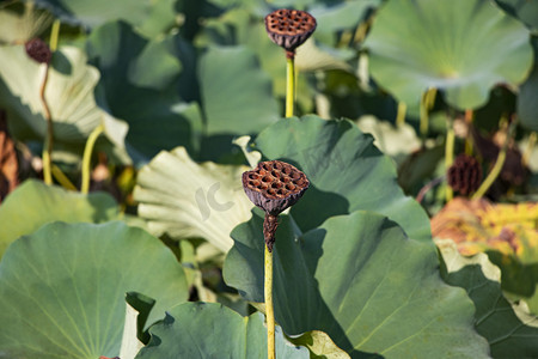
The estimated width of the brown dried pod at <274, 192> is 7 cm.
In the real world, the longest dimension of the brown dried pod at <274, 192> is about 11 cm.
